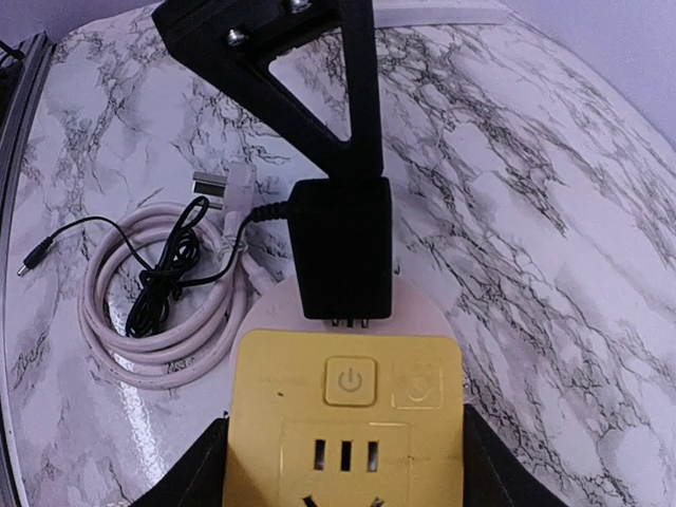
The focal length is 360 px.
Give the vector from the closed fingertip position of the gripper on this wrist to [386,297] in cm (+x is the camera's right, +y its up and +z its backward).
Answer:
(1.9, 3.5, -3.7)

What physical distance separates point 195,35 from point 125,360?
6.29 inches

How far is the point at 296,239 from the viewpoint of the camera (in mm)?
120

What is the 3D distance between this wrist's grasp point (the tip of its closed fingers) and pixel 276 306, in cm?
7.6

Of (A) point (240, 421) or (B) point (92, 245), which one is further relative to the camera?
(B) point (92, 245)

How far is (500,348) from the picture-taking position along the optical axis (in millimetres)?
183

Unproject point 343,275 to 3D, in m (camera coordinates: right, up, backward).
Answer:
(0.005, -0.008, -0.126)

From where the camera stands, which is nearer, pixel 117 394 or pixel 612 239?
pixel 117 394

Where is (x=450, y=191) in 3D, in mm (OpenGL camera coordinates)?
(83, 40, -239)

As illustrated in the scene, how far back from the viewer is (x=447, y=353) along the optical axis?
0.291ft

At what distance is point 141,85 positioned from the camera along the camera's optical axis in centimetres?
29.5

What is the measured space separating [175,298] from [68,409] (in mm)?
91

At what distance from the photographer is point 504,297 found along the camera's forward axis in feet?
0.655

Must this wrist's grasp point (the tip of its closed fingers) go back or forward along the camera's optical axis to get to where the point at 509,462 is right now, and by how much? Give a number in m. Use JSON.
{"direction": "back", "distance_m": 0.031}

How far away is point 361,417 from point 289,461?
0.79 inches

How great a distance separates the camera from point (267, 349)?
9.0 centimetres

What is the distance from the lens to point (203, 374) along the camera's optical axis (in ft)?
0.551

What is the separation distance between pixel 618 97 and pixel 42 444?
2.211ft

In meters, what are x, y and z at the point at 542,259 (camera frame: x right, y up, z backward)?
(0.142, -0.006, -0.215)

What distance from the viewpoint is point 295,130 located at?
4.41 inches

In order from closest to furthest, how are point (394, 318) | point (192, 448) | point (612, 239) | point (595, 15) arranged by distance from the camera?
1. point (192, 448)
2. point (394, 318)
3. point (612, 239)
4. point (595, 15)

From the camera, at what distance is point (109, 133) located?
257 millimetres

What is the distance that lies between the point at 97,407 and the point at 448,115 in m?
0.325

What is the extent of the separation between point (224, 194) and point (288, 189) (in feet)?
0.140

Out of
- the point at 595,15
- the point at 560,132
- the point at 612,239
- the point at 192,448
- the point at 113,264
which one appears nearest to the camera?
the point at 192,448

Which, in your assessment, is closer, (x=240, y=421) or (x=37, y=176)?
(x=240, y=421)

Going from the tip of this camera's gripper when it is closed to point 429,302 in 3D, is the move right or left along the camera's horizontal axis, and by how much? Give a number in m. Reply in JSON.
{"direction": "right", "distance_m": 0.044}
